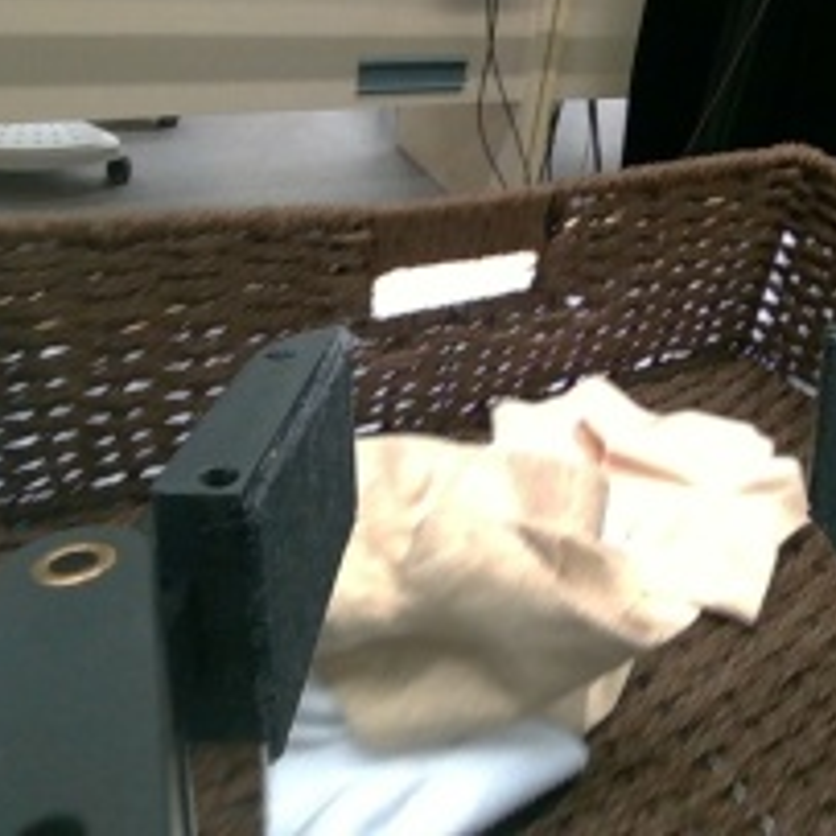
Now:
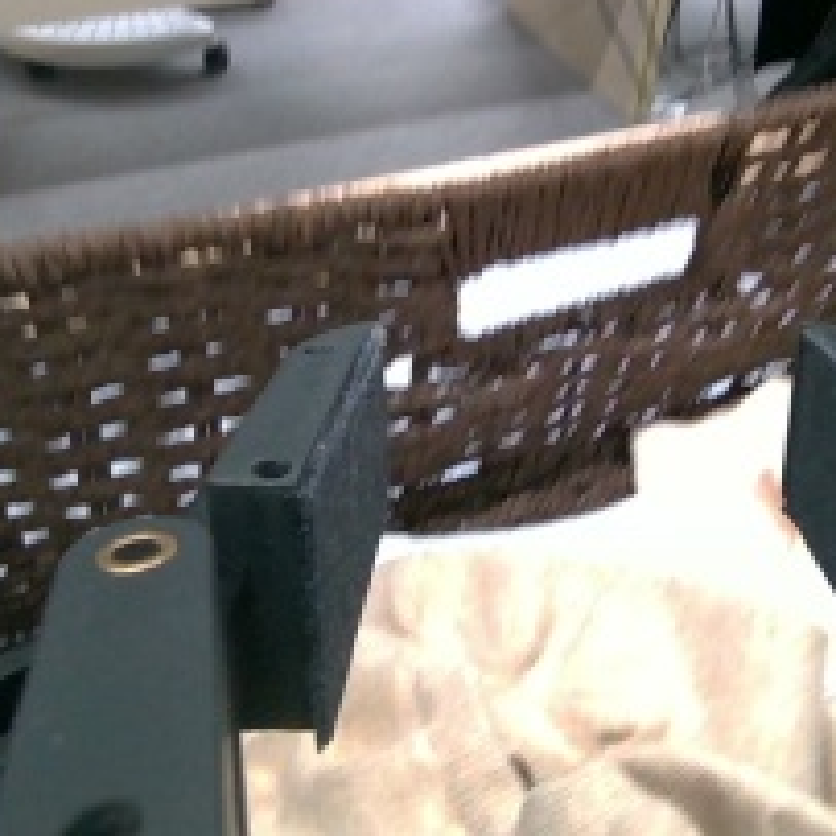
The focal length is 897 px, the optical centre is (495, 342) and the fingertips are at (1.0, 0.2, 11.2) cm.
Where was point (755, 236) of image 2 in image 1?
[576, 267]
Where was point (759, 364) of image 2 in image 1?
[583, 364]
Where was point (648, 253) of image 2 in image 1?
[503, 271]
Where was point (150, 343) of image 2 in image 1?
[169, 295]
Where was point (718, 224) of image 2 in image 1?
[550, 255]
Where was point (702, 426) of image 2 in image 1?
[544, 405]
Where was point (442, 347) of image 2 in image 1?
[360, 322]
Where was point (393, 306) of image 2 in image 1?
[331, 287]
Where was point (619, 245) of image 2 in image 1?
[483, 263]
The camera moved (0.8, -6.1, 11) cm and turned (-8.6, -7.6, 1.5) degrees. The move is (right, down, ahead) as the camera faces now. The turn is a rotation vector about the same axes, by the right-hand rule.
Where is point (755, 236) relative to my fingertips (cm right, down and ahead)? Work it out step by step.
Match in image 1: (576, 267)
Lens distortion: small
Without the rotation = (576, 267) rotated by (8.6, 7.6, -1.5) degrees = (698, 122)
Shift in y = 122 - 236 = -114 px
Pixels from centre = 122 - 342 = -220 px
Depth = (focal length · move down - pixels from centre · move ahead) / shift = (897 · (-6.1) - (-220) · 11) / (-114) = (-5471.7 - (-2420)) / (-114) = -3051.7 / (-114) = 26.8 cm
Right of the camera = (x - centre x) · depth / focal length = (755 - 495) · 26.8 / 897 = 7.8 cm
Down from the camera = (y - centre y) · depth / focal length = (236 - 342) · 26.8 / 897 = -3.2 cm
From the fingertips = (right, down, depth) - fingertips = (7.8, -3.2, 26.8) - (1.0, 0.2, 11.2) = (6.8, -3.4, 15.6) cm
If I closed now, would that point be between the fingertips? no
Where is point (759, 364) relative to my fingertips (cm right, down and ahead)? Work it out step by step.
Match in image 1: (583, 364)
Lens distortion: small
Without the rotation = (583, 364) rotated by (8.6, 7.6, -1.5) degrees = (706, 224)
Shift in y = 224 - 364 = -140 px
Pixels from centre = 224 - 342 = -118 px
Depth = (focal length · move down - pixels from centre · move ahead) / shift = (897 · (-6.1) - (-118) · 11) / (-140) = (-5471.7 - (-1298)) / (-140) = -4173.7 / (-140) = 29.8 cm
Right of the camera = (x - centre x) · depth / focal length = (759 - 495) · 29.8 / 897 = 8.8 cm
Down from the camera = (y - centre y) · depth / focal length = (364 - 342) · 29.8 / 897 = 0.7 cm
From the fingertips = (right, down, depth) - fingertips = (8.8, 0.7, 29.8) - (1.0, 0.2, 11.2) = (7.8, 0.5, 18.6) cm
If I closed now, would that point be between the fingertips? no
